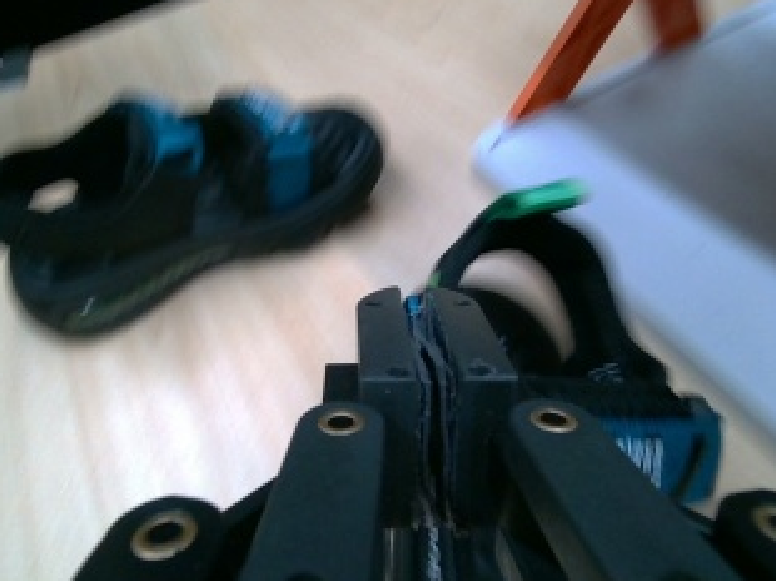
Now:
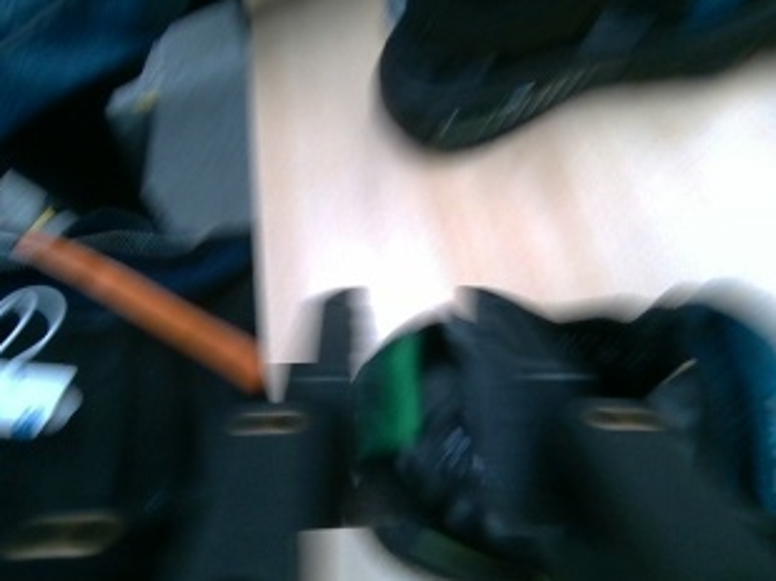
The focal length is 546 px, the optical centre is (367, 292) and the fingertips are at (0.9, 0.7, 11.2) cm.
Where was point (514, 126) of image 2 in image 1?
[146, 307]
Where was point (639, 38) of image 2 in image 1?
[237, 227]
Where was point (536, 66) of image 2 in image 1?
[153, 257]
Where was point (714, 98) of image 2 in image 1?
[309, 268]
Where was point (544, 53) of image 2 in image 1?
[157, 246]
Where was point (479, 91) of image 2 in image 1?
[101, 282]
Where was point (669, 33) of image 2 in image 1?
[262, 221]
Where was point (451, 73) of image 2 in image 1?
[73, 272]
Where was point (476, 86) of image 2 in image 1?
[101, 279]
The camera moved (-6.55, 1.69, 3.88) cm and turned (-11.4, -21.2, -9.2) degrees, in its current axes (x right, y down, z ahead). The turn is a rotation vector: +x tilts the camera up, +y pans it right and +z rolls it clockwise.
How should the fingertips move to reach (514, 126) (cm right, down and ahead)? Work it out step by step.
In image 1: (146, 307)
Lens distortion: small
Without the rotation = (146, 307) rotated by (11.4, 21.2, 9.2) degrees = (366, 182)
Shift in x = 366 - 514 = -148 px
Pixels from centre = 366 - 367 = -1 px
Depth = (focal length * move right - pixels from centre * move ahead) / shift = (546 * (-6.55) - (-1) * 3.88) / (-148) = (-3576.3 - (-3.88)) / (-148) = -3572.42 / (-148) = 24.1 cm
Right of the camera = (x - centre x) * depth / focal length = (514 - 367) * 24.1 / 546 = 6.5 cm
Down from the camera = (y - centre y) * depth / focal length = (126 - 292) * 24.1 / 546 = -7.3 cm
From the fingertips = (right, down, depth) - fingertips = (6.5, -7.3, 24.1) - (0.9, 0.7, 11.2) = (5.6, -8.0, 12.9) cm
Would closing now pinch that exact spot? no
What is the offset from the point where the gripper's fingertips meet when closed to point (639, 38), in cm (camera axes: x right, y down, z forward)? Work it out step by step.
In image 1: (237, 227)
Lens distortion: small
Without the rotation = (237, 227) rotated by (11.4, 21.2, 9.2) degrees = (462, 109)
Shift in x = 462 - 639 = -177 px
Pixels from centre = 462 - 367 = 95 px
Depth = (focal length * move right - pixels from centre * move ahead) / shift = (546 * (-6.55) - 95 * 3.88) / (-177) = (-3576.3 - 368.6) / (-177) = -3944.9 / (-177) = 22.3 cm
Right of the camera ~ 11.2 cm
Down from the camera ~ -10.5 cm
From the fingertips = (right, down, depth) - fingertips = (11.2, -10.5, 22.3) - (0.9, 0.7, 11.2) = (10.3, -11.2, 11.1) cm
Would closing now pinch that exact spot? no
